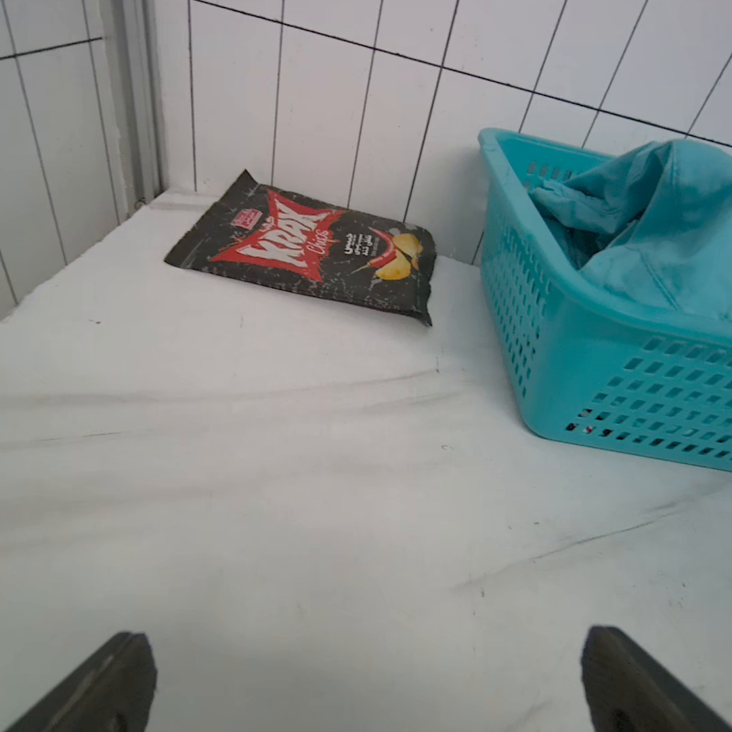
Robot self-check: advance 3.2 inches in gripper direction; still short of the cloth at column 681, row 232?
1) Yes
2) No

1

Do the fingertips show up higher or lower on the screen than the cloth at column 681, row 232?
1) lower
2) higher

1

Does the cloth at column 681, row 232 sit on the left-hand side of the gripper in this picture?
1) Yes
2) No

2

